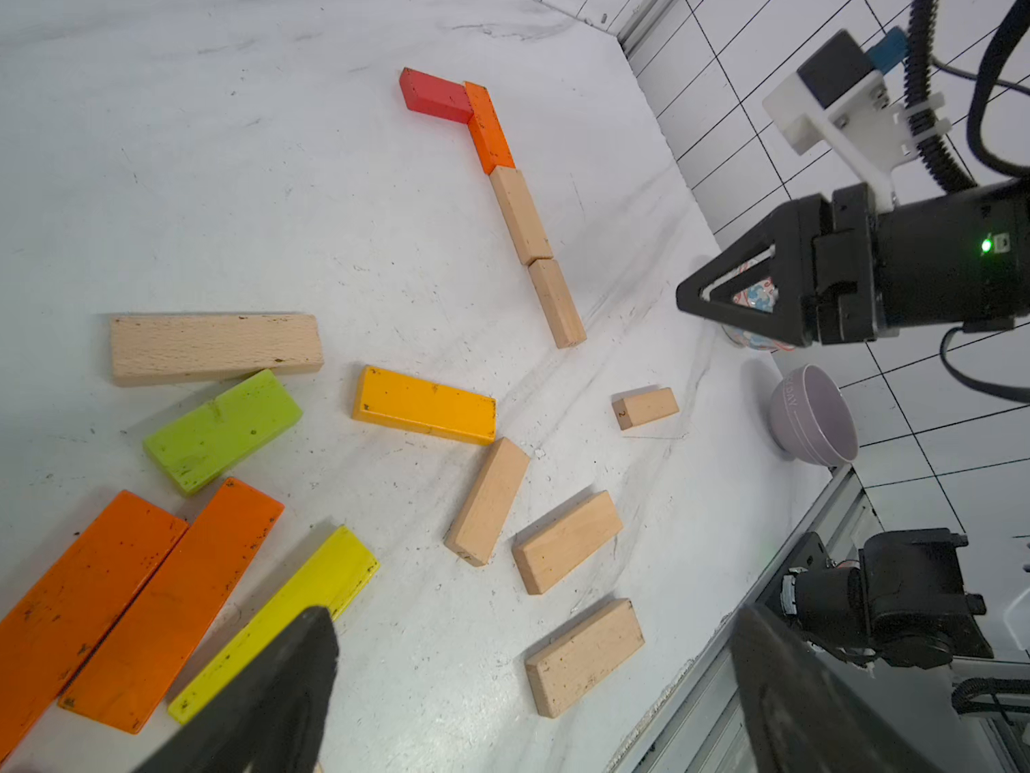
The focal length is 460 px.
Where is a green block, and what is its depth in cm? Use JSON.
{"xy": [220, 433], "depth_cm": 21.8}
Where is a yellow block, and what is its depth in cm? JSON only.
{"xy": [402, 402], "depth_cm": 27.8}
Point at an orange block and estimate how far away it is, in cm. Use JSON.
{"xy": [483, 126], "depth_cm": 42.2}
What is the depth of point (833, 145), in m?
0.24
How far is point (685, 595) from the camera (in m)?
0.38
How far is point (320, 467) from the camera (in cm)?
25.1
